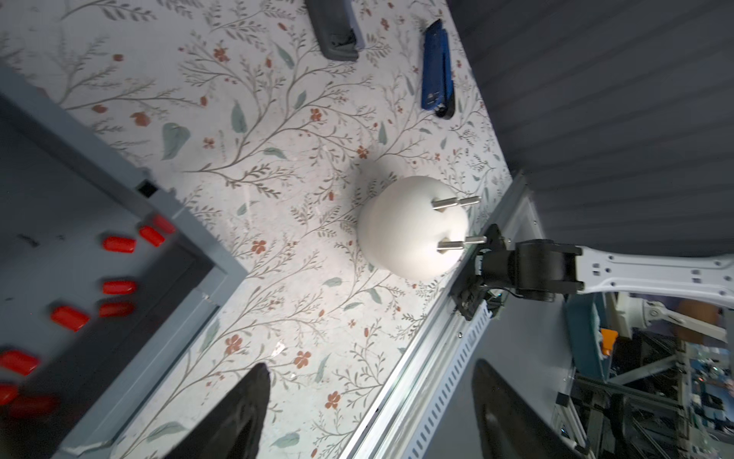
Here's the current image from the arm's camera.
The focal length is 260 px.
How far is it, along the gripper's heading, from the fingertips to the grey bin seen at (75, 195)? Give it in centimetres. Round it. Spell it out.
twelve centimetres
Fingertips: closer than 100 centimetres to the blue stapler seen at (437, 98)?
yes
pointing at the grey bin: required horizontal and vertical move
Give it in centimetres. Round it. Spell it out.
twenty-one centimetres to the left; two centimetres up
